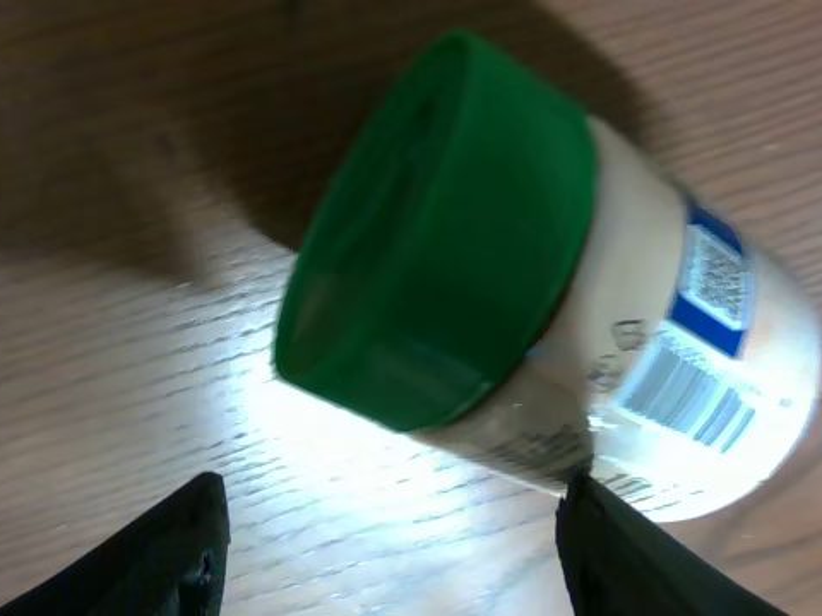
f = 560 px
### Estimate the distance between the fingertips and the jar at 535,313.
The fingertips are 4 cm from the jar at 535,313.

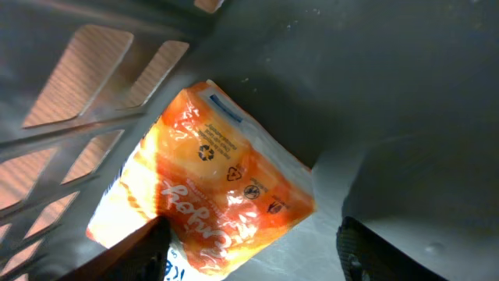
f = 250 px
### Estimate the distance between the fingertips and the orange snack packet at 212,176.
The fingertips are 3 cm from the orange snack packet at 212,176.

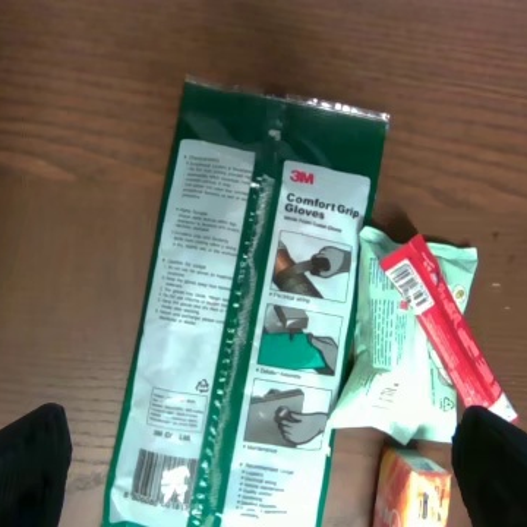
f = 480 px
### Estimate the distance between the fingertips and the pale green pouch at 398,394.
The fingertips are 21 cm from the pale green pouch at 398,394.

